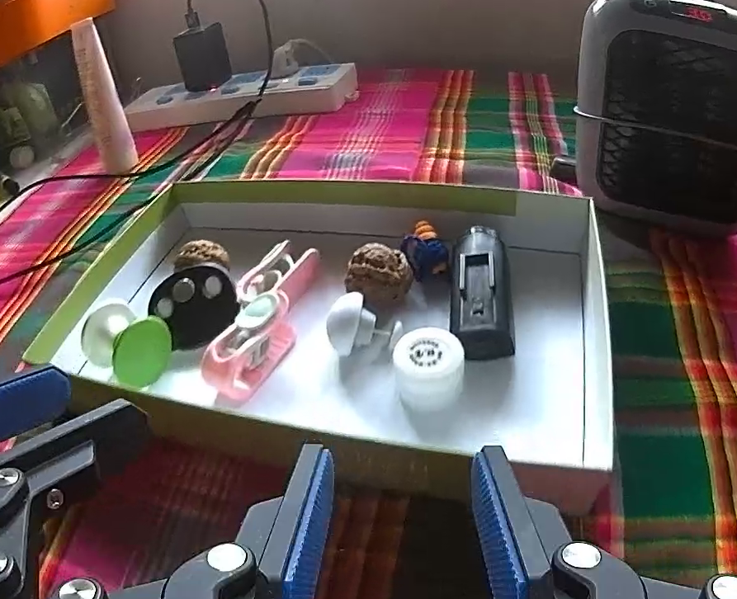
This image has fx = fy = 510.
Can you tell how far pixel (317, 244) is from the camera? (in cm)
approx. 27.8 centimetres

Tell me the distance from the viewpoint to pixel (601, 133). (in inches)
approx. 9.4 inches

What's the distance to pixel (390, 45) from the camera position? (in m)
approx. 0.546 metres

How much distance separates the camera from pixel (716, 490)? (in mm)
approx. 145 millimetres

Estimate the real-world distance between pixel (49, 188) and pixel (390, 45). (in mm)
approx. 405 millimetres

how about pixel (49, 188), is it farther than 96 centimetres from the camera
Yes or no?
no

